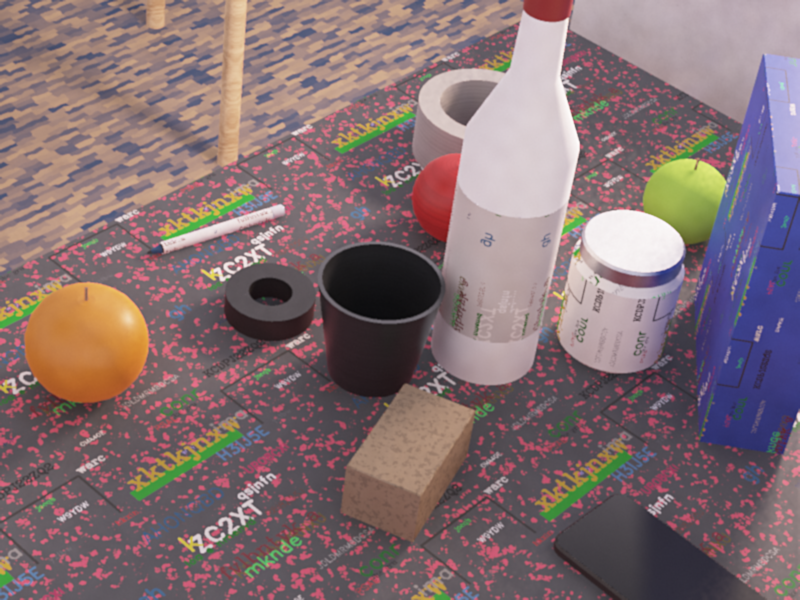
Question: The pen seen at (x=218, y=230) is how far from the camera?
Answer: 130.5 centimeters.

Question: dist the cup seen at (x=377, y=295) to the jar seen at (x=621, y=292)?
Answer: 17.2 centimeters.

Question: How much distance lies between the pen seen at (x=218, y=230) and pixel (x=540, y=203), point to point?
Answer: 29.9 centimeters.

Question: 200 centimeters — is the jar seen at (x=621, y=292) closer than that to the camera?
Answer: Yes.

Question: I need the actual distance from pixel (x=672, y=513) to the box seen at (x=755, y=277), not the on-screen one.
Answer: 16.8 centimeters.

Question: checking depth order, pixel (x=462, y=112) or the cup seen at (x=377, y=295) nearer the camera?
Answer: The cup seen at (x=377, y=295).

